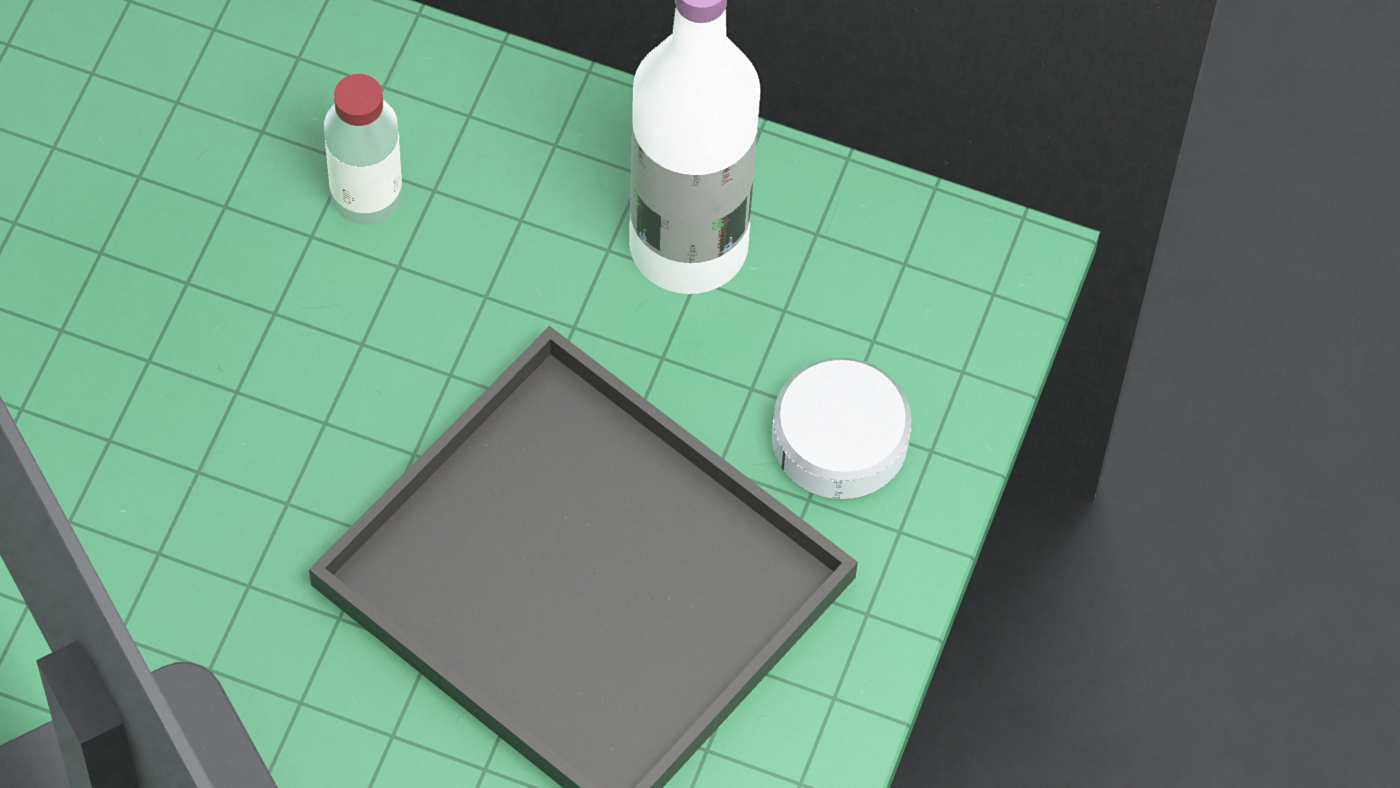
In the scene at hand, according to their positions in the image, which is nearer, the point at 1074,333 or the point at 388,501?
the point at 388,501

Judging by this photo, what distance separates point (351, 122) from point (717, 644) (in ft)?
1.284

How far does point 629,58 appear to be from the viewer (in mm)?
3342

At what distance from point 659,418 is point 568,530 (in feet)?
0.294

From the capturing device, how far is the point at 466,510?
2.665 m

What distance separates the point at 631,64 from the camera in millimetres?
3349

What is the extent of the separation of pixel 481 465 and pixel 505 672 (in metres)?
0.140

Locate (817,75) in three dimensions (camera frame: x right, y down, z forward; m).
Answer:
(0.088, -0.240, 3.263)

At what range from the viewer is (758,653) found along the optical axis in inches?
103.40

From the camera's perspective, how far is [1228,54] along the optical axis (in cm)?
390.6

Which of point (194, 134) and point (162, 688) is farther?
point (194, 134)

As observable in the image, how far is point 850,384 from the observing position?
8.780 ft

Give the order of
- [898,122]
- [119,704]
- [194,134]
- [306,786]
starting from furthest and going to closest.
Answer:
[898,122] → [194,134] → [306,786] → [119,704]

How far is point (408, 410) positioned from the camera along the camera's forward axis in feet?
8.855

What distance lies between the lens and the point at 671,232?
2676 mm

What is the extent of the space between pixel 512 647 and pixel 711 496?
0.159m

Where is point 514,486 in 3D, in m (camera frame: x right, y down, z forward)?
(-0.114, 0.057, 2.673)
